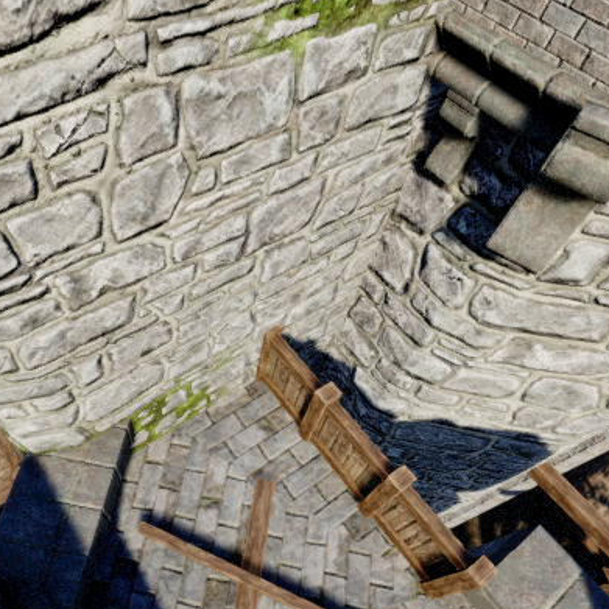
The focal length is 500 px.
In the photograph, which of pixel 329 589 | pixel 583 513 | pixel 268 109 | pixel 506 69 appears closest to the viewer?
pixel 268 109

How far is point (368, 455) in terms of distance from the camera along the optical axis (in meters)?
5.48

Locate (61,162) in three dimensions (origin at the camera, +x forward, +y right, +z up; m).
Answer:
(2.62, -1.32, 0.76)

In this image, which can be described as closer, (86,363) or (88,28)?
(88,28)

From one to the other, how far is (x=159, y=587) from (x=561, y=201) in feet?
17.6

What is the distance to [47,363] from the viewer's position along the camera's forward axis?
144 inches

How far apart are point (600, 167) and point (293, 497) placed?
4.60m

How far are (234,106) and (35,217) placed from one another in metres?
1.40

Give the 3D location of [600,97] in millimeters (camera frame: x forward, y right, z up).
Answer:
(3504, 1761, 1230)

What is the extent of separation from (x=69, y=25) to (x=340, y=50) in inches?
74.2

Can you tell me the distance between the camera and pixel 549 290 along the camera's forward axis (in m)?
5.33

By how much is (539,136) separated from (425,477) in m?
7.33

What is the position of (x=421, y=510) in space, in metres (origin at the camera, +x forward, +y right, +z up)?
(5.20, 1.18, -2.15)

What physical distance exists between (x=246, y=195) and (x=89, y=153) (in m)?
1.43

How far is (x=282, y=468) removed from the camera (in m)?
6.30

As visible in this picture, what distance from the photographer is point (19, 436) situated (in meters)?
4.37

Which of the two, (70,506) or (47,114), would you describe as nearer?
(47,114)

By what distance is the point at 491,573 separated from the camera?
4.84m

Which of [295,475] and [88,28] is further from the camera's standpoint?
[295,475]

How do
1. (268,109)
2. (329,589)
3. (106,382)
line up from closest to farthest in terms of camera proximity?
(268,109) → (106,382) → (329,589)

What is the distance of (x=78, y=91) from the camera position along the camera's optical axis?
8.00ft

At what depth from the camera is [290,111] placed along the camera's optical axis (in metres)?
3.63

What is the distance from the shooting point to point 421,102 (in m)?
4.73
